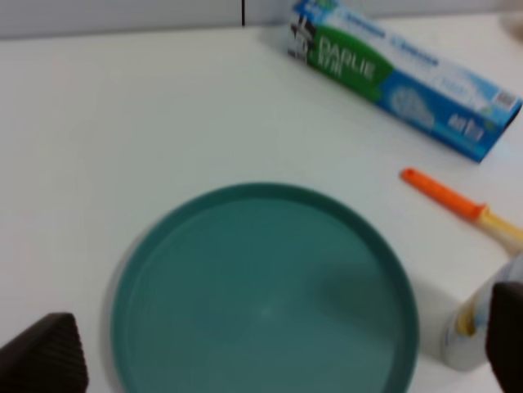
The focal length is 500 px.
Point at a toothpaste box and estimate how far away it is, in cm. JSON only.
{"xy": [466, 110], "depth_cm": 45.1}
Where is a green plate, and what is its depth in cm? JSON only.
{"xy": [262, 290], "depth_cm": 38.8}
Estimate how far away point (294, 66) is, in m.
0.56
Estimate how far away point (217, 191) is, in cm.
42.5
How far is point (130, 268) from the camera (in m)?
0.39
